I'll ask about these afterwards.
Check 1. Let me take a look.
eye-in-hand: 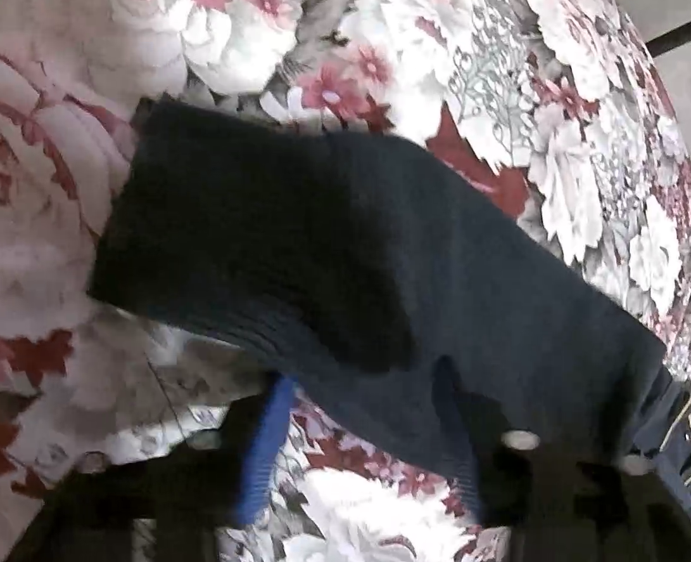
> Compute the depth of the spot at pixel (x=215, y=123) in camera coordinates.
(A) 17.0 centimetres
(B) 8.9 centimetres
(B)
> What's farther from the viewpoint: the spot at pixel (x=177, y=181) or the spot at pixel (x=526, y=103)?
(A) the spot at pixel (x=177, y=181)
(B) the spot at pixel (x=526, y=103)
(B)
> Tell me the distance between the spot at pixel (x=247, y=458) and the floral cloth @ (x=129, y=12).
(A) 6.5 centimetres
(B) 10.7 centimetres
(B)
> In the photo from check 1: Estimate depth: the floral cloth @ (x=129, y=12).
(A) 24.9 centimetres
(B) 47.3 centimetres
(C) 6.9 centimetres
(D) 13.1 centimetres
(C)
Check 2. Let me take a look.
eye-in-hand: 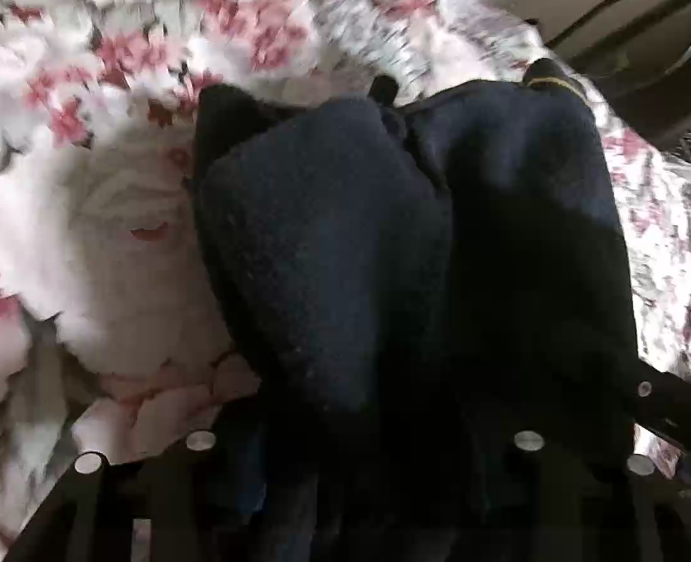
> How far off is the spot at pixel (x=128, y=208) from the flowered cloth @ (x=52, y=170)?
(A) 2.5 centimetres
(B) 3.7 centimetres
(B)
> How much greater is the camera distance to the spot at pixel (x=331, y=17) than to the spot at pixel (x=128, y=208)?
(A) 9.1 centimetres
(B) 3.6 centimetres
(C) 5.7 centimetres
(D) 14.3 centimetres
(C)
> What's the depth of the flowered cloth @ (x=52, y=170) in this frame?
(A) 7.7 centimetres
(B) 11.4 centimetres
(B)
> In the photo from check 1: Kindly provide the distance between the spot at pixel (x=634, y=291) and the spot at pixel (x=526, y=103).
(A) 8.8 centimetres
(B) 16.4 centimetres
(B)
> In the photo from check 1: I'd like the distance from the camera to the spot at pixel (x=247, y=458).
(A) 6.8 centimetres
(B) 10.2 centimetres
(A)
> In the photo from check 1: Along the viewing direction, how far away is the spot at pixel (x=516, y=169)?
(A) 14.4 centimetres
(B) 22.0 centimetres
(A)
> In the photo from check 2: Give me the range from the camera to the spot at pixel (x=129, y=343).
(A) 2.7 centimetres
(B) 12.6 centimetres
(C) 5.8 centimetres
(B)
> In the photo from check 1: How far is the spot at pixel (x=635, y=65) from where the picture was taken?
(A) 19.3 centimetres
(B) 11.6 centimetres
(A)
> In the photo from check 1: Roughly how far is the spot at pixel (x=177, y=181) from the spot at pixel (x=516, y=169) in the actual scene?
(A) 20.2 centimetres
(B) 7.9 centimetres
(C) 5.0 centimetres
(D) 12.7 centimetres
(D)
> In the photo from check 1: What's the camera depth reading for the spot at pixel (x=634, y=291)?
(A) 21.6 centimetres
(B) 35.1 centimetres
(A)
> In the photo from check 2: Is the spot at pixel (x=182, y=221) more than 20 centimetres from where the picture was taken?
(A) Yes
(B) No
(B)
